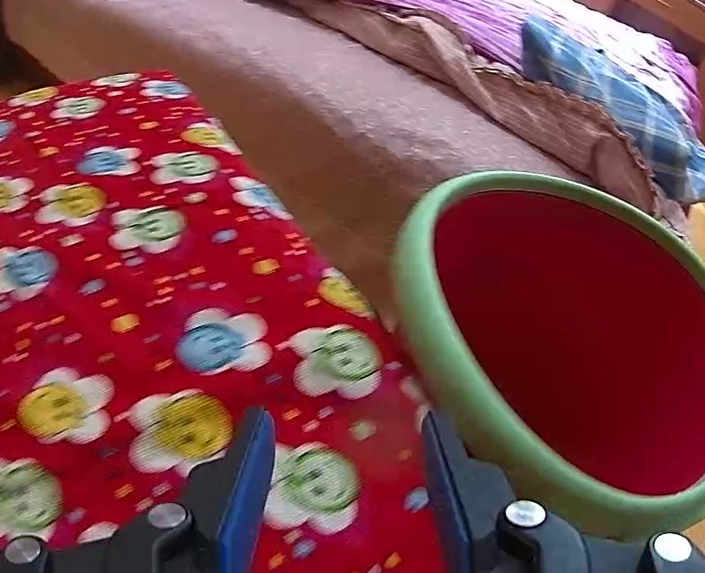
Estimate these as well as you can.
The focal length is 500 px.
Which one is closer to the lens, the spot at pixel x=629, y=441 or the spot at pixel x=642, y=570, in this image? It looks like the spot at pixel x=642, y=570 is nearer.
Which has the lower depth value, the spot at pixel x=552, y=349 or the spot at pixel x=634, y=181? The spot at pixel x=552, y=349 is closest.
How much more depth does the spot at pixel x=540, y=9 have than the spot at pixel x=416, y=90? Roughly 22.3 in.
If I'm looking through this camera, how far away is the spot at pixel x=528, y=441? Approximately 7.2 in.
